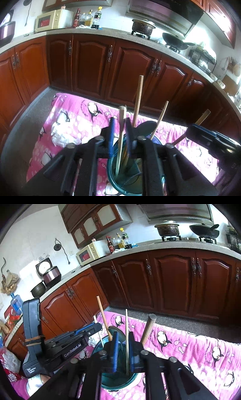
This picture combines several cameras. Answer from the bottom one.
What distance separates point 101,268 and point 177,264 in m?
0.843

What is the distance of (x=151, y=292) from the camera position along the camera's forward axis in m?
0.904

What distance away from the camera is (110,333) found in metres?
0.190

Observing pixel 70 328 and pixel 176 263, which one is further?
pixel 70 328

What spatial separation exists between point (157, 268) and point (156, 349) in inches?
26.62

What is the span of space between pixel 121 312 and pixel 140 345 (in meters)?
1.258

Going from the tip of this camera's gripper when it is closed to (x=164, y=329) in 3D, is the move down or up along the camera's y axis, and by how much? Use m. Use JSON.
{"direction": "down", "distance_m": 0.022}

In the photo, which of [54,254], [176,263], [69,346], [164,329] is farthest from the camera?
[54,254]

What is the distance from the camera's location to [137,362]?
0.070 m

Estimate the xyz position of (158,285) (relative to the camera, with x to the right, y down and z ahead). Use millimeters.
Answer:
(342, -245, 799)

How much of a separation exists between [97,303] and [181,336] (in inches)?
48.47

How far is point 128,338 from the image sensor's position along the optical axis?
10.6 centimetres

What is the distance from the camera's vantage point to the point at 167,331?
0.256 m

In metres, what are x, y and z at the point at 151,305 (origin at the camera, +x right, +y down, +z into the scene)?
(0.341, -0.062, 1.028)

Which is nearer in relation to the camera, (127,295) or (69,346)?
(69,346)

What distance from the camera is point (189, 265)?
50.1cm

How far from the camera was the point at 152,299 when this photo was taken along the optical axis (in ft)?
3.146

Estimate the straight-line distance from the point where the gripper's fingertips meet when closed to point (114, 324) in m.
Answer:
0.257

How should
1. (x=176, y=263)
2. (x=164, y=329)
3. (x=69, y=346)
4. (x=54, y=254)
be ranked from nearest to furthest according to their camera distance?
1. (x=69, y=346)
2. (x=164, y=329)
3. (x=176, y=263)
4. (x=54, y=254)

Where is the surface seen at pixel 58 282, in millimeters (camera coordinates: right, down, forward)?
(-700, -320, 832)

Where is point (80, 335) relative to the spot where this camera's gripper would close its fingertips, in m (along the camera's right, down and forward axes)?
(-0.066, 0.003, 0.005)

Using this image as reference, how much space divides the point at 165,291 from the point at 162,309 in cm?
23.9

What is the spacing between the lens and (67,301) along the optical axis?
0.960 metres

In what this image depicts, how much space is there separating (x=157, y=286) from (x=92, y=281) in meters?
0.845

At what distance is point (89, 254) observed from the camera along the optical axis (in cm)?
117.7

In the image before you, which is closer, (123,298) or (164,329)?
(164,329)

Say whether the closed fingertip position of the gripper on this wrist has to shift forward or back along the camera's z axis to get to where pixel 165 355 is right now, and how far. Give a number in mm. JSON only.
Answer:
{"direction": "forward", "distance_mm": 107}
